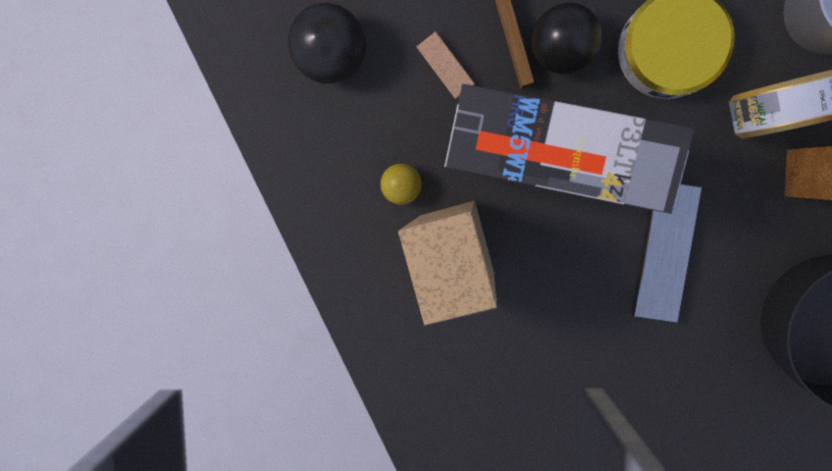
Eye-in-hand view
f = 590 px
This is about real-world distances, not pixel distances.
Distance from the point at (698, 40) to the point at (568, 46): 0.106 m
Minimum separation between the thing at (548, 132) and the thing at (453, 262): 0.025 m
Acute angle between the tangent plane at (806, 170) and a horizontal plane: 90 deg
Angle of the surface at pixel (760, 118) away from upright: 34 deg
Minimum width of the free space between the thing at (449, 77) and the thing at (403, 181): 0.072 m
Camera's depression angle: 81 deg
